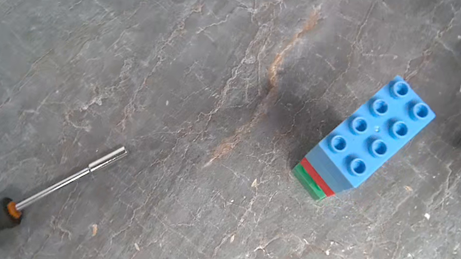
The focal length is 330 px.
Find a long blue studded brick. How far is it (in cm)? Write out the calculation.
Location: (394, 114)
Edges: (351, 115), (389, 158)
Span in pixels = √((389 − 351)² + (158 − 115)²) = 57 px
True span ≈ 3.0 cm
Distance from the camera = focal length × true span ÷ span in pixels = 330 × 3.0 ÷ 57 = 17.4 cm
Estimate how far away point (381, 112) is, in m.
0.190
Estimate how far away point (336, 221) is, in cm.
27.4
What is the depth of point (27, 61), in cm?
31.4
